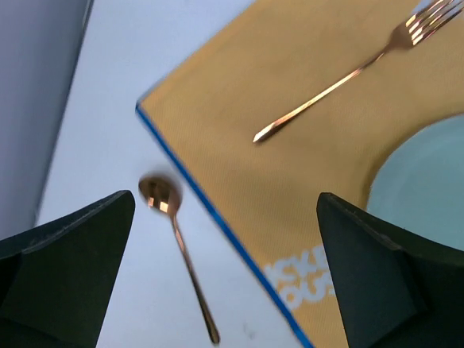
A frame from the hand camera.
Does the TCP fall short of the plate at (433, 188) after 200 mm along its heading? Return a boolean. False
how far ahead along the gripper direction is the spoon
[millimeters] 99
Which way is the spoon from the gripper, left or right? left
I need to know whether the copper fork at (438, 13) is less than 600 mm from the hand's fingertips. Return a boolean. True
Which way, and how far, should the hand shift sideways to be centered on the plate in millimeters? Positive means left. -183
